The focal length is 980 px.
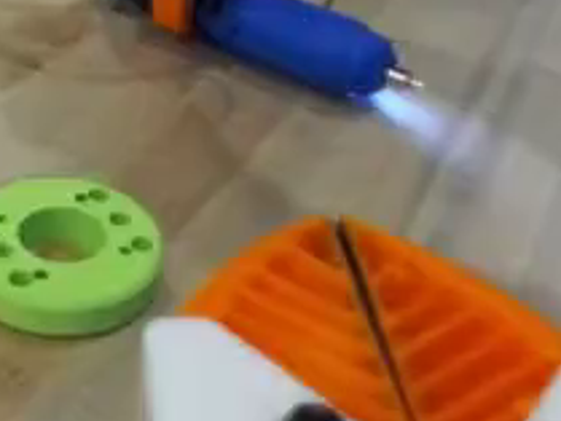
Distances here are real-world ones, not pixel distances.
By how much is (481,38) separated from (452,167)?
176 millimetres

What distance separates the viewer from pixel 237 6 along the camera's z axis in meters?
0.588

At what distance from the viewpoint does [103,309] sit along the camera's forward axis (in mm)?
387

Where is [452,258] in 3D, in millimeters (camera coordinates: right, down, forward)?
(80, 23, 489)

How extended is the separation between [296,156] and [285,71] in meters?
0.080

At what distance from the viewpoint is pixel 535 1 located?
2.538ft

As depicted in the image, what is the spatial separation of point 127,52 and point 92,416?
0.293 m

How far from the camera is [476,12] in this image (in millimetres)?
740

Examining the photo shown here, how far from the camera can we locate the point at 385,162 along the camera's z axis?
548mm

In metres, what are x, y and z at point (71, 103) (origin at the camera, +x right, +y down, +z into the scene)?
(-0.116, -0.060, 0.533)

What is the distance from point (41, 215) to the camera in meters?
0.423

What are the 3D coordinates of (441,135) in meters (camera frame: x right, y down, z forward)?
(0.090, -0.043, 0.585)

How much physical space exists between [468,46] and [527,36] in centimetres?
5.4

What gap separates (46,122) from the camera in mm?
514

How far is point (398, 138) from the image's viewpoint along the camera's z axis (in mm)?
572

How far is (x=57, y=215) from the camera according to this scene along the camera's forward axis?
16.79 inches
